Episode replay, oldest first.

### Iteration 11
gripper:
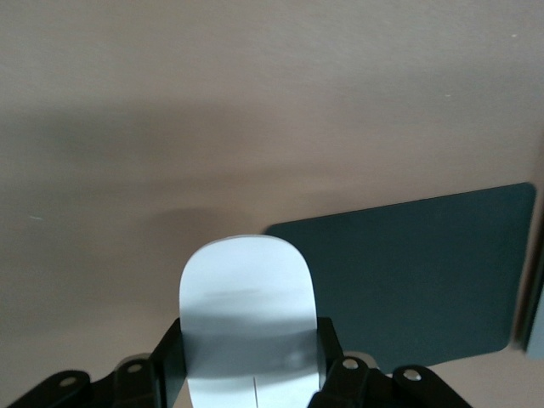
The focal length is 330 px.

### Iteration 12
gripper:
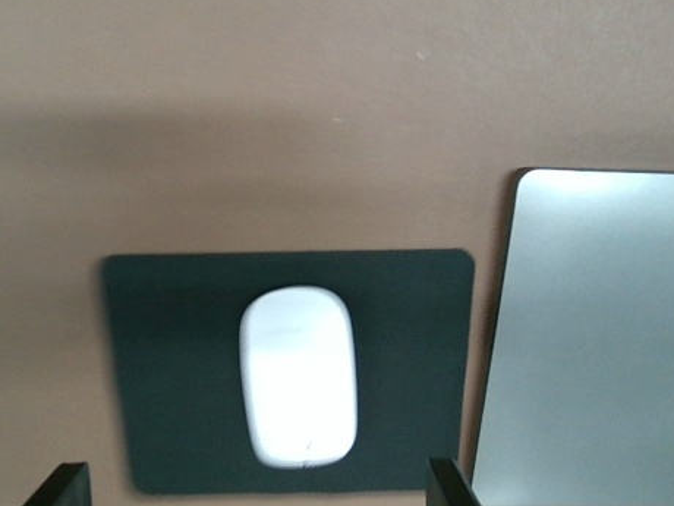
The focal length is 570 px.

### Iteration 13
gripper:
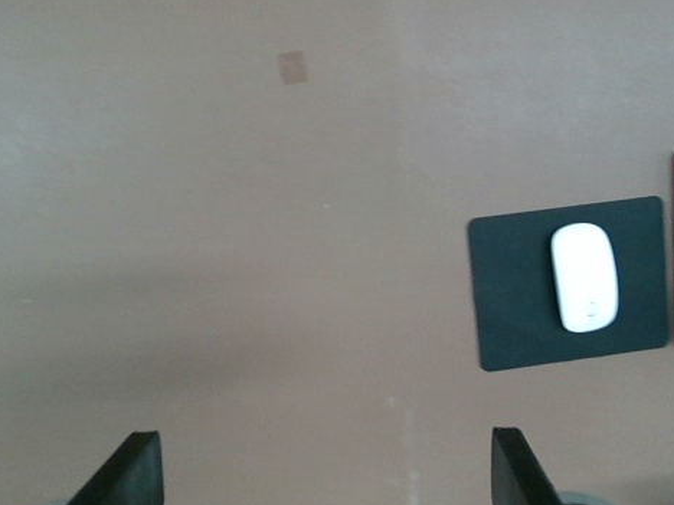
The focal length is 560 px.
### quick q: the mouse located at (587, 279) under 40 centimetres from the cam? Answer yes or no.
No

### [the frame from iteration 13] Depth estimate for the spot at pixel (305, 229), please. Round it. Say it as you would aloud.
Fifty-six centimetres

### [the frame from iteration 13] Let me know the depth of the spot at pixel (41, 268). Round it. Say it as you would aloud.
Fifty-six centimetres

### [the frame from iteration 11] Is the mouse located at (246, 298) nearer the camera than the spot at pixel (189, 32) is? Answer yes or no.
Yes

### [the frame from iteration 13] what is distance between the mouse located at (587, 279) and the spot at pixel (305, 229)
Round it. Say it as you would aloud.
Twenty-nine centimetres

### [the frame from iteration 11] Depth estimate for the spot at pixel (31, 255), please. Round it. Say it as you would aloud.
Twenty-one centimetres

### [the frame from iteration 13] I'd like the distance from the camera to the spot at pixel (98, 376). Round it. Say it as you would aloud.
Fifty-eight centimetres

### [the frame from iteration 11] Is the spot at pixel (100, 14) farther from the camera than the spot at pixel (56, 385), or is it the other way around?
The spot at pixel (100, 14)

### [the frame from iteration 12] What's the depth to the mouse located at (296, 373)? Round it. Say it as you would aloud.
Thirty-one centimetres

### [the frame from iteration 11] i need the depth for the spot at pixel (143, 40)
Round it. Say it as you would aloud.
Eighteen centimetres

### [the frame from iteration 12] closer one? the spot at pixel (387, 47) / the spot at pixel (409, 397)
The spot at pixel (387, 47)

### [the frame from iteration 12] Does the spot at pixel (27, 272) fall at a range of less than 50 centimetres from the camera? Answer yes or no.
Yes

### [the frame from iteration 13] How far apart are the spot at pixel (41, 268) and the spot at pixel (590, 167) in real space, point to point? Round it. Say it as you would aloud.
Fifty-six centimetres

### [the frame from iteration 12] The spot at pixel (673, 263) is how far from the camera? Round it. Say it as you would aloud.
Thirty-two centimetres

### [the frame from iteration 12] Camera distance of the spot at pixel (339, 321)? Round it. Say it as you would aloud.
Thirty-one centimetres

